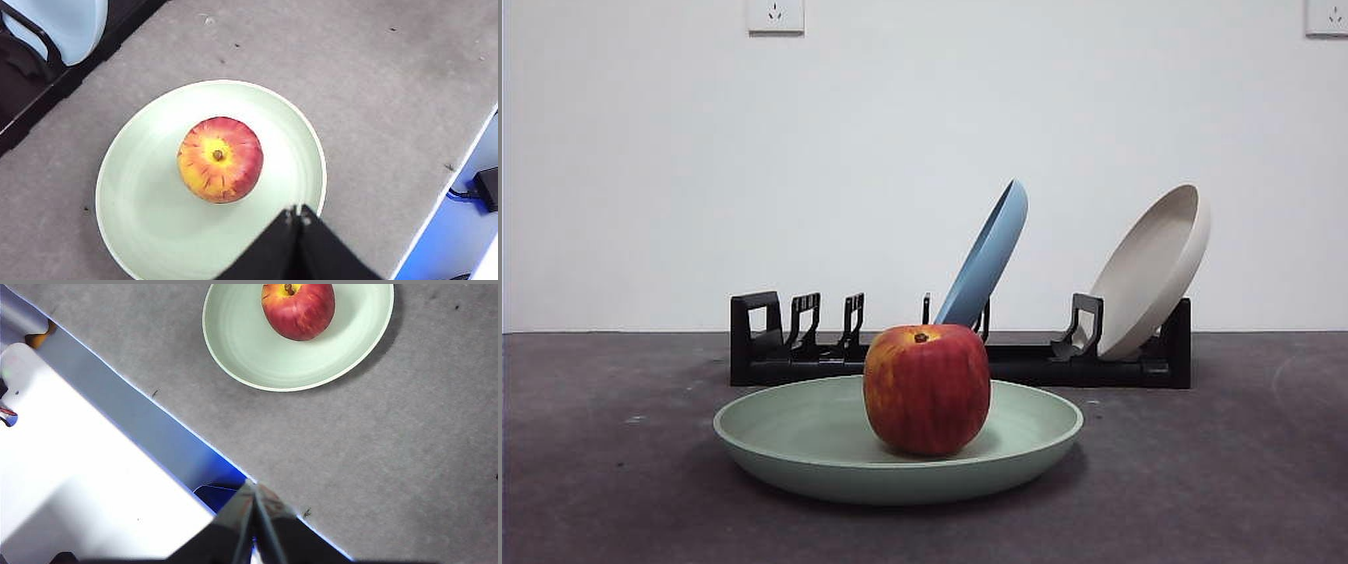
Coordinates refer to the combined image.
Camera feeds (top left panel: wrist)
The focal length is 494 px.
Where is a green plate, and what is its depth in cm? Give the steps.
Pixel: (152, 218)
Endpoints: (103, 242), (302, 113)
Apparent size = sqrt((302 - 103)^2 + (242 - 113)^2) = 237 px
Physical size ≈ 20.2 cm
Depth = focal length * physical size / apparent size = 494 * 20.2 / 237 = 42.1 cm
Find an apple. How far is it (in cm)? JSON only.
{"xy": [220, 158], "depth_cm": 39.7}
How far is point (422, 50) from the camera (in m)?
0.52
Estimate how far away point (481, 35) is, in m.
0.52
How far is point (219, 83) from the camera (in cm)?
47.9
